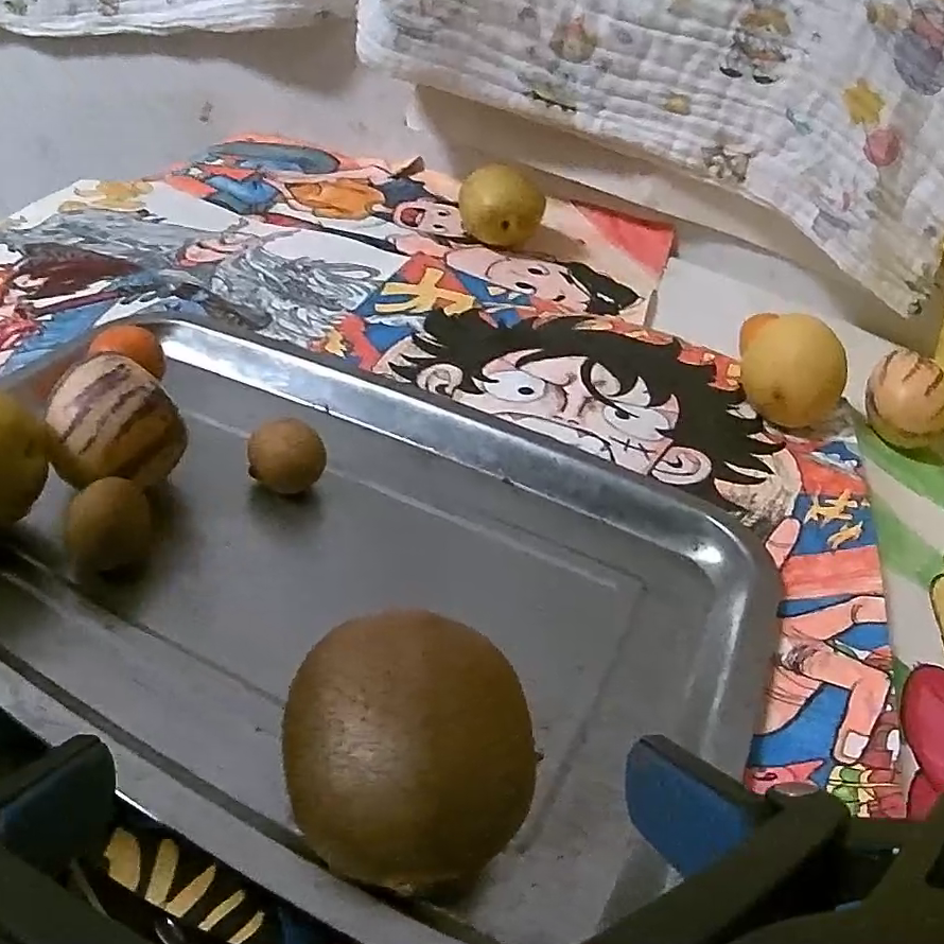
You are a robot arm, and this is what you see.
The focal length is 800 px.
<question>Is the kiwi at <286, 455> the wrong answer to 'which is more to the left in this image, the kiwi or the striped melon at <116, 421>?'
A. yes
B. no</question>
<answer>A</answer>
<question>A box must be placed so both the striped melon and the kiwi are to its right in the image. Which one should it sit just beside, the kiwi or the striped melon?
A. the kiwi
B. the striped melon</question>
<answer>B</answer>
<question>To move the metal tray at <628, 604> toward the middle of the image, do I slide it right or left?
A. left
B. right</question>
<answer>A</answer>
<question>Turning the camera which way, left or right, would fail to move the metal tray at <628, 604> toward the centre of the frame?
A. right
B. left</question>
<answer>B</answer>
